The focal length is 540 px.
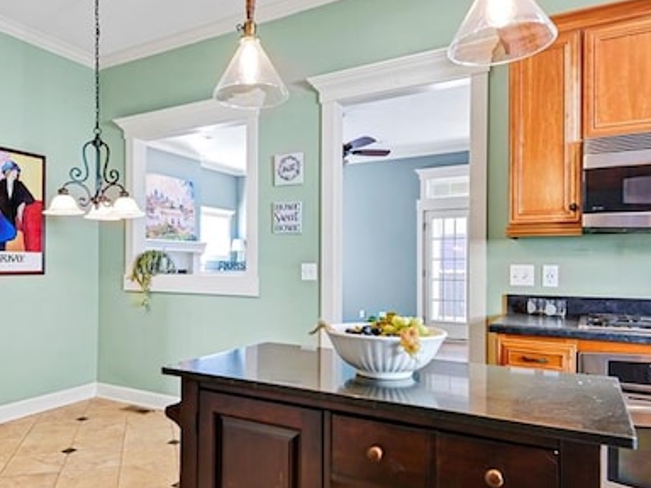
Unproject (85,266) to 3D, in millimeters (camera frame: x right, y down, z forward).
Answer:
(-2115, 201, 4510)

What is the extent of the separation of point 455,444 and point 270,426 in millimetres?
490

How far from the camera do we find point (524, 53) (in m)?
1.95

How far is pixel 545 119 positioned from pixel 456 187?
508 cm

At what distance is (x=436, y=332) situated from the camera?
61.6 inches

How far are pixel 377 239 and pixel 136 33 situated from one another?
515 cm

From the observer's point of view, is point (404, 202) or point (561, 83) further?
point (404, 202)

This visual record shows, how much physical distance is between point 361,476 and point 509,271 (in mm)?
2016

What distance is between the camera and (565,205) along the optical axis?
2.79m

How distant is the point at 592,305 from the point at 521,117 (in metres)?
1.02

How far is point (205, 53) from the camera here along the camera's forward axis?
417 cm

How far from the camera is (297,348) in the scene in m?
2.05

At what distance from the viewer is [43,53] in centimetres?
416

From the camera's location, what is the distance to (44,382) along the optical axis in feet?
13.6

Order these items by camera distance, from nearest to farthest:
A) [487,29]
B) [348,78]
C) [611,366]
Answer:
[487,29] < [611,366] < [348,78]

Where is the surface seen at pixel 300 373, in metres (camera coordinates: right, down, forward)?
(-0.08, 0.39, 1.59)

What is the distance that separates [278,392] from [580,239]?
83.5 inches

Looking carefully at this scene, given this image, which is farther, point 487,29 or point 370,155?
point 370,155

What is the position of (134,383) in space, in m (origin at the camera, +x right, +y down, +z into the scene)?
(-1.64, 1.20, 4.41)

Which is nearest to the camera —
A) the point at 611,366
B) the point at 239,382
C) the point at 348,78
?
the point at 239,382

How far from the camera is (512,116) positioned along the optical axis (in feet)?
9.62

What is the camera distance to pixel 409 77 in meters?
3.37

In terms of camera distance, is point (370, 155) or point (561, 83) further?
point (370, 155)
